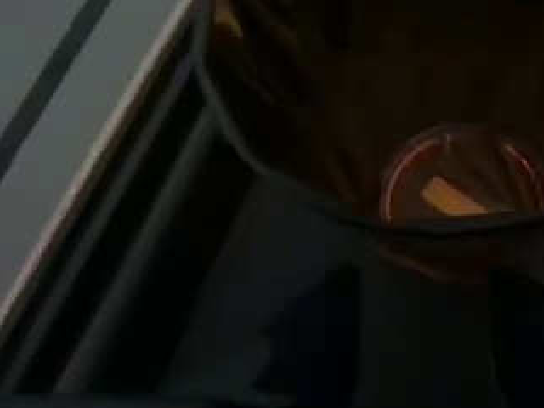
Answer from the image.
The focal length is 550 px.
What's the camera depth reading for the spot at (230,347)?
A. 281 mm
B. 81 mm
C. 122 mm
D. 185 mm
D. 185 mm
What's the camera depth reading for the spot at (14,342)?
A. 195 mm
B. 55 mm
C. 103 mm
A. 195 mm
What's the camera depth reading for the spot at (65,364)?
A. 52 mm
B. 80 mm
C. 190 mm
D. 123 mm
C. 190 mm
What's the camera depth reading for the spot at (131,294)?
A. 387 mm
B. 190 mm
B. 190 mm
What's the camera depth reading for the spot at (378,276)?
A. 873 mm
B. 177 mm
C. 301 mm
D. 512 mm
B. 177 mm
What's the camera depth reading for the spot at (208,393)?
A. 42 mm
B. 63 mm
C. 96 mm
B. 63 mm
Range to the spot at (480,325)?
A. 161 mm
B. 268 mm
A. 161 mm
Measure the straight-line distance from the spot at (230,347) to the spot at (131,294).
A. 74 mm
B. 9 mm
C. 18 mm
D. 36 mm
D. 36 mm
